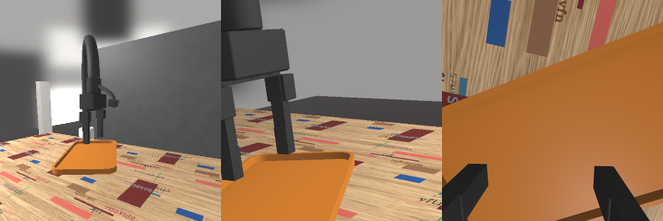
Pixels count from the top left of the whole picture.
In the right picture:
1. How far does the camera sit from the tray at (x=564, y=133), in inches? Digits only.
6.9
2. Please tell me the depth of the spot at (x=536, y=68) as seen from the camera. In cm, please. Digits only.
16.4
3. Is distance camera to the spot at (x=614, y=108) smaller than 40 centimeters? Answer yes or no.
Yes.
